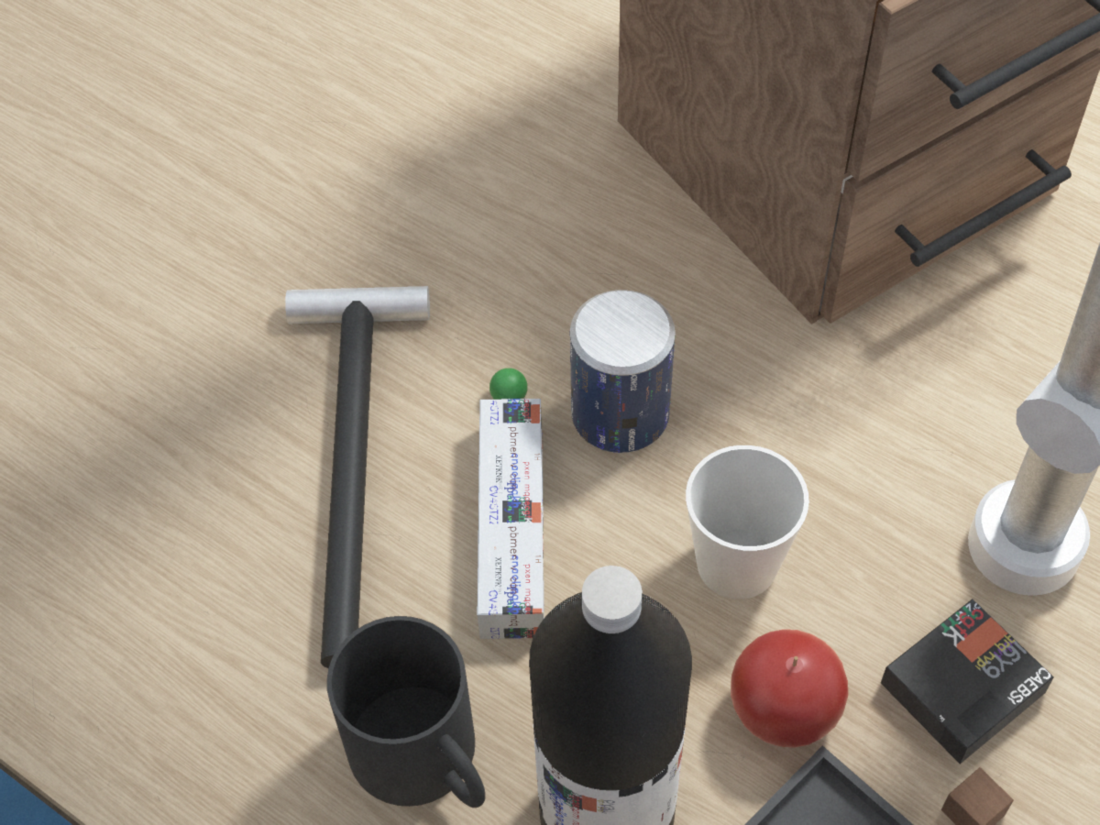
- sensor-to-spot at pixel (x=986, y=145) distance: 124.6 cm
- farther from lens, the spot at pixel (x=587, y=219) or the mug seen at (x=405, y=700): The spot at pixel (x=587, y=219)
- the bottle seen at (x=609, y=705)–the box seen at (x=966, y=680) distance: 34.8 cm
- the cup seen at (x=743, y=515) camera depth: 120.0 cm
